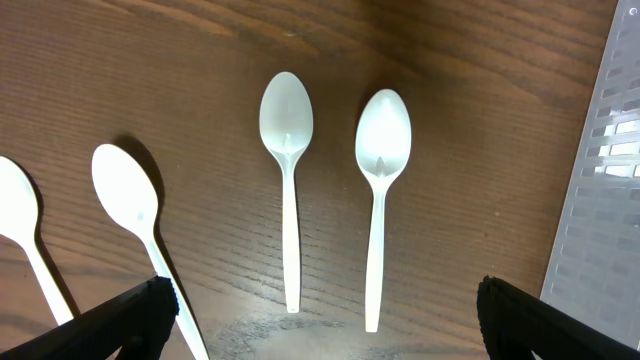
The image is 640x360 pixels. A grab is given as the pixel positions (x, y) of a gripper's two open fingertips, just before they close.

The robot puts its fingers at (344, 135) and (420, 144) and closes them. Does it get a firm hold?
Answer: Yes

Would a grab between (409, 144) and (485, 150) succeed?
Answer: No

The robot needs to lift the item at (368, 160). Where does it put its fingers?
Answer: [[339, 142], [423, 143]]

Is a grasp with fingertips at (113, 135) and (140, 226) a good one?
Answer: No

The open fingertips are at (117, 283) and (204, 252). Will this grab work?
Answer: No

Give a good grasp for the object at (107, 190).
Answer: [[94, 208], [169, 177]]

